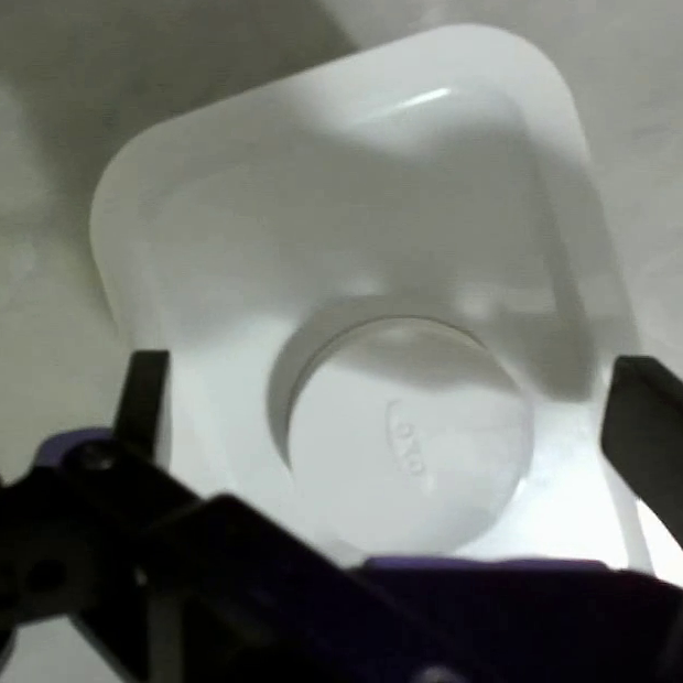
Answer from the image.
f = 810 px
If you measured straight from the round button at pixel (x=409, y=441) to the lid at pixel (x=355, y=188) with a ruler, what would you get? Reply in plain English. They're about 56 millimeters apart.
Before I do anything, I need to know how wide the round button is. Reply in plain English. Close to 51 millimeters.
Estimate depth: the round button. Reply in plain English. Roughly 175 millimeters.
